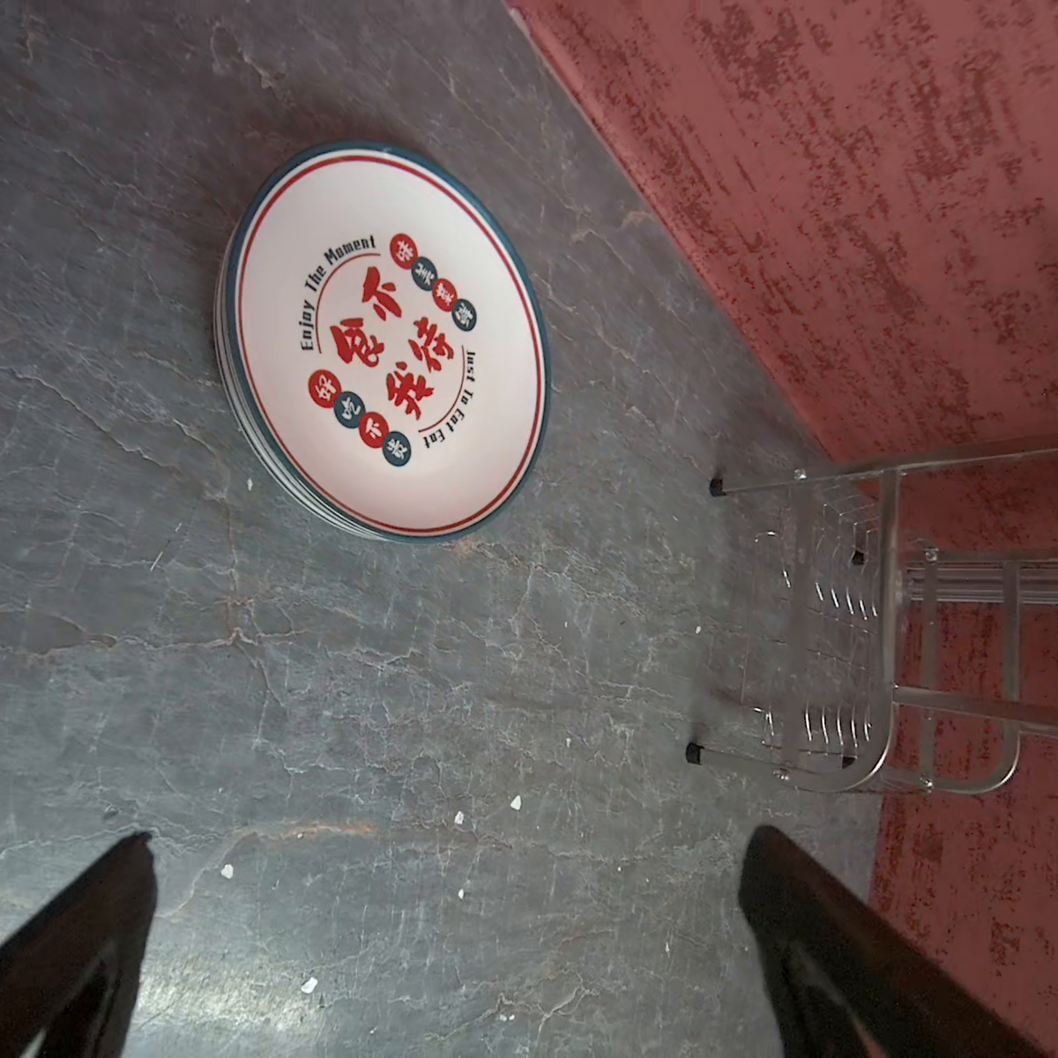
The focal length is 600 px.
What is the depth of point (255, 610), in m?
0.312
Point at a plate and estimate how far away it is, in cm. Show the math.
Position in the image: (382, 350)
Edge pixels: (383, 145), (383, 537)
Apparent size = 537 − 145 = 392 px
Physical size ≈ 19.7 cm
Distance = focal length × physical size ÷ apparent size = 600 × 19.7 ÷ 392 = 30.2 cm
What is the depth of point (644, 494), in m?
0.509
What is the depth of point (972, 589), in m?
0.834
